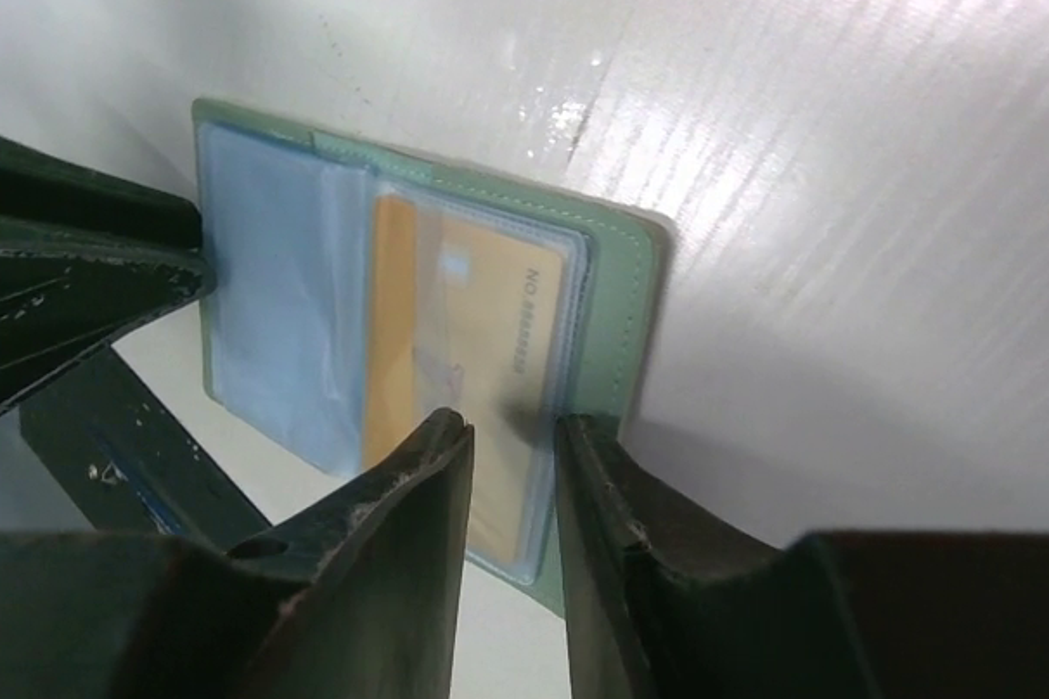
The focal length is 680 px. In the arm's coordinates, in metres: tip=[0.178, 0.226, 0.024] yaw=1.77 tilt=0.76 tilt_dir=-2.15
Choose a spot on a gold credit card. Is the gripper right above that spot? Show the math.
Gold credit card: at (464, 310)
Where the gripper would land: (539, 402)
Offset right in the picture ≈ -0.022 m
Offset up in the picture ≈ 0.018 m
Picture right, in the arm's axes = (cos(yaw), sin(yaw)) = (cos(1.77), sin(1.77)) = (-0.198, 0.980)
Picture up, in the arm's axes = (-sin(yaw), cos(yaw)) = (-0.980, -0.198)
Move = offset right × picture right + offset up × picture up = -0.022 × (-0.198, 0.980) + 0.018 × (-0.980, -0.198) = (-0.013, -0.025) m
Target = tip + move = (0.178, 0.226) + (-0.013, -0.025) = (0.165, 0.201) m
Distance to move = √((-0.013)² + (-0.025)²) = 0.028 m
Lined up (within 0.02 m)? 0.028 ≥ 0.02, so no
